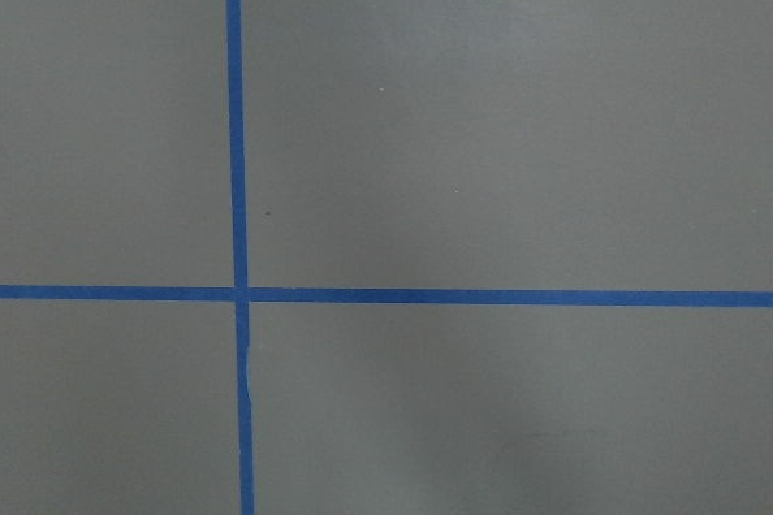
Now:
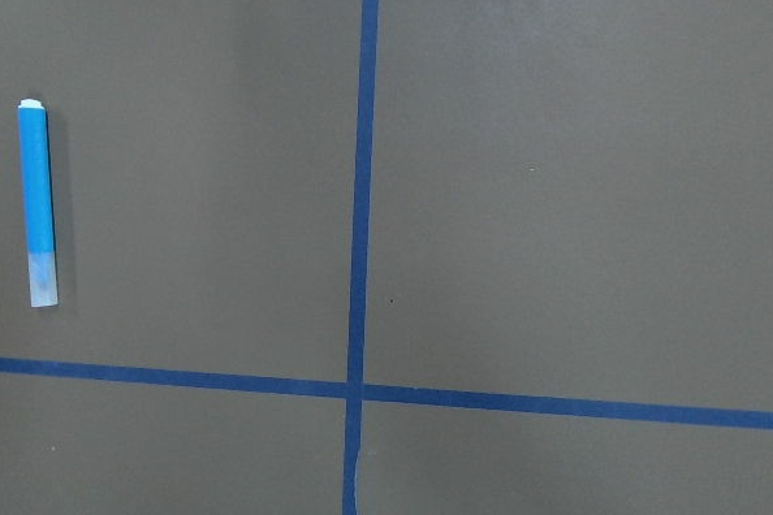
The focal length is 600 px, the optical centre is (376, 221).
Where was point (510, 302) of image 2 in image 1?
[371, 207]
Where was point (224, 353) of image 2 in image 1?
[125, 267]
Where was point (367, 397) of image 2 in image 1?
[254, 299]
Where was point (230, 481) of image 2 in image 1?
[139, 380]
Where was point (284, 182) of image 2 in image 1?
[167, 111]
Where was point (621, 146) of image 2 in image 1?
[458, 63]
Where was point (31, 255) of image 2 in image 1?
out of view
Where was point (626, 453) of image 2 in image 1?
[475, 333]
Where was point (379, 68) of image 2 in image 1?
[244, 2]
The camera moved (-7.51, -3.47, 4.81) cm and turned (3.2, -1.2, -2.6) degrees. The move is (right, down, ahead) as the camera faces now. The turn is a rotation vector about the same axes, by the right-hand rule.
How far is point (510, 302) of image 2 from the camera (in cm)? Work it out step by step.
Match in image 1: (371, 207)
Lens distortion: small
Without the rotation = (371, 207) rotated by (-3.2, 1.2, 2.6) degrees = (383, 241)
Parallax in x = 383 - 510 = -127 px
Pixels from centre = 383 - 376 = 7 px
Depth = (focal length · move right - pixels from centre · move ahead) / parallax = (600 · (-7.51) - 7 · 4.81) / (-127) = (-4506 - 33.67) / (-127) = -4539.67 / (-127) = 35.7 cm
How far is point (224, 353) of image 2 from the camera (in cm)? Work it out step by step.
Match in image 1: (125, 267)
Lens distortion: small
Without the rotation = (125, 267) rotated by (-3.2, 1.2, 2.6) degrees = (136, 289)
Parallax in x = 136 - 224 = -88 px
Pixels from centre = 136 - 376 = -240 px
Depth = (focal length · move right - pixels from centre · move ahead) / parallax = (600 · (-7.51) - (-240) · 4.81) / (-88) = (-4506 - (-1154.4)) / (-88) = -3351.6 / (-88) = 38.1 cm
